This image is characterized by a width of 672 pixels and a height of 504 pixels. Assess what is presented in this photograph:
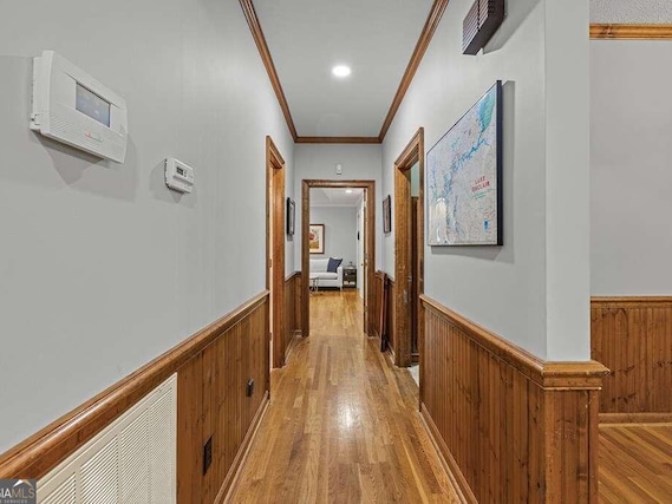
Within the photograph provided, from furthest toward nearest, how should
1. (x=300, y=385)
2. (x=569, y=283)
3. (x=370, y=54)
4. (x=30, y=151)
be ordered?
1. (x=300, y=385)
2. (x=370, y=54)
3. (x=569, y=283)
4. (x=30, y=151)

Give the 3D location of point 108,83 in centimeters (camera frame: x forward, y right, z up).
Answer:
(89, -53, 39)

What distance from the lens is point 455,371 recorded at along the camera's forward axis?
1.96 meters

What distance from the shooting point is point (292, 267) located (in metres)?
4.61

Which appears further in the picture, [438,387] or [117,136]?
[438,387]

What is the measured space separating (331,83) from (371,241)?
2241 millimetres

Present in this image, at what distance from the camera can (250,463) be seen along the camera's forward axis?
83.7 inches

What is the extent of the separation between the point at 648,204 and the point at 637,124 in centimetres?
54

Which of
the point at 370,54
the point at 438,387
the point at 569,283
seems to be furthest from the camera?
the point at 370,54

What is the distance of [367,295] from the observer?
516 cm

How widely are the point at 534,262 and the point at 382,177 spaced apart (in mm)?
3725

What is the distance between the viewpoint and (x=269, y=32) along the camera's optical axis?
8.15 ft

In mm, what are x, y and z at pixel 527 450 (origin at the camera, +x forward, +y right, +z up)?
(1243, 626, -649)

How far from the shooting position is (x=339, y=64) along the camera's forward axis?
291 centimetres

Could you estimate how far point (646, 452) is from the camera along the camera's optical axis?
2179 millimetres

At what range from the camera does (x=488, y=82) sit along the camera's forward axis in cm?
156

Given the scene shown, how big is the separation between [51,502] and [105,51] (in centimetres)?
92

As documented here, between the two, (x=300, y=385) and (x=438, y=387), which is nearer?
(x=438, y=387)

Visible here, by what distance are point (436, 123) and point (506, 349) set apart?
5.05 feet

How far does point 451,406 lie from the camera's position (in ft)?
6.63

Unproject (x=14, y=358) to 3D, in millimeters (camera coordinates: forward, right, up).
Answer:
(635, -530, -176)

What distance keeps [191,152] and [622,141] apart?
2717 millimetres

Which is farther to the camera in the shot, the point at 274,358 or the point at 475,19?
the point at 274,358
